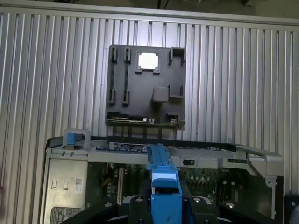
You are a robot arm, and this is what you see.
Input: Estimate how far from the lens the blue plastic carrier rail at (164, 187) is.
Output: 0.111 m.
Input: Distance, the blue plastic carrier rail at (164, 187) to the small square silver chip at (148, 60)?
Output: 0.406 m.
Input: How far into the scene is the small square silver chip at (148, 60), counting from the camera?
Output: 0.473 m.
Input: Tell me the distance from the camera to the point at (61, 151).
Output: 0.310 m.
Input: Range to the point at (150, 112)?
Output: 0.476 m.
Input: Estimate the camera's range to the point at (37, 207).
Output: 0.465 m.
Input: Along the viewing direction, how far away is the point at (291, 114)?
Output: 0.497 m.
